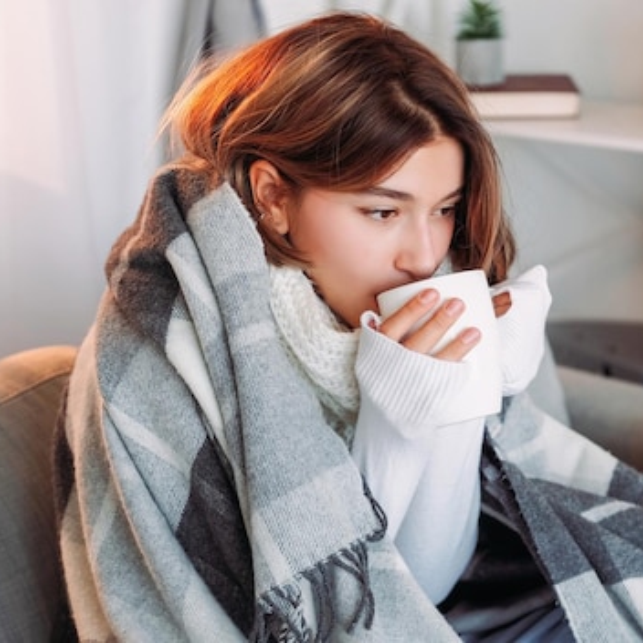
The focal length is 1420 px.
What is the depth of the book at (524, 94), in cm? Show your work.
Endpoints: (469, 96), (579, 94)
Physical size ≈ 15.5 cm
Size in pixels = √((579 - 469)² + (96 - 94)²) = 110 px
Depth = focal length × physical size / size in pixels = 1420 × 15.5 / 110 = 200.1 cm
